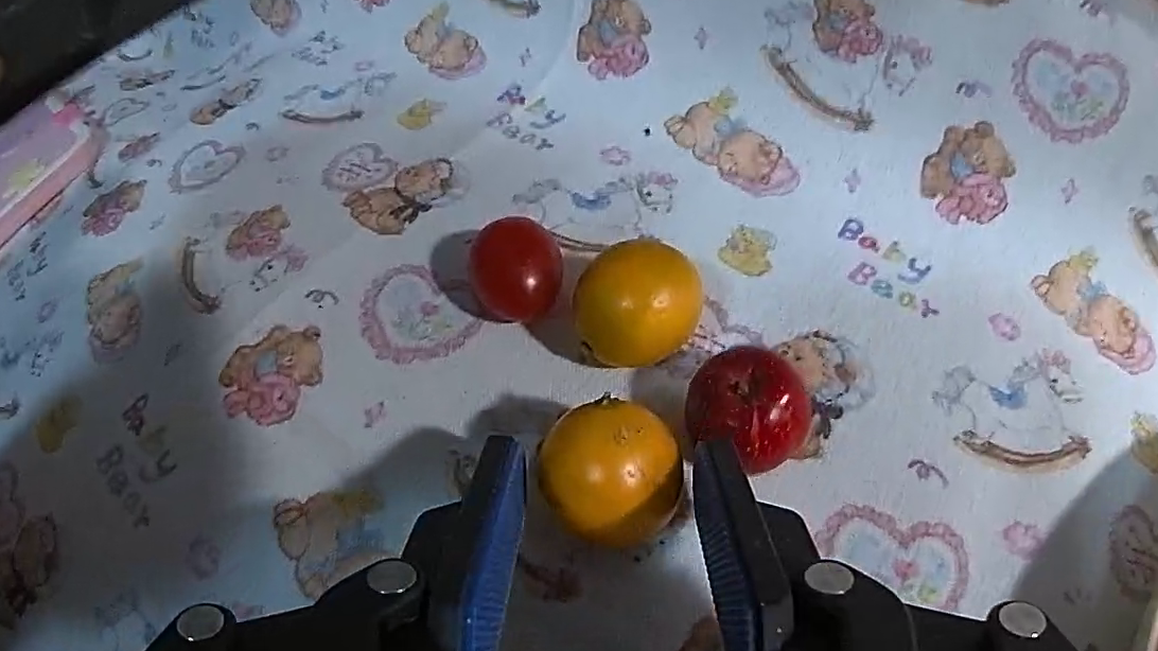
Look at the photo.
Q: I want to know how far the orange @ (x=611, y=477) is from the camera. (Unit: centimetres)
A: 11.2
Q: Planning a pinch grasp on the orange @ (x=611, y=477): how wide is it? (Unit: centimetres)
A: 2.6
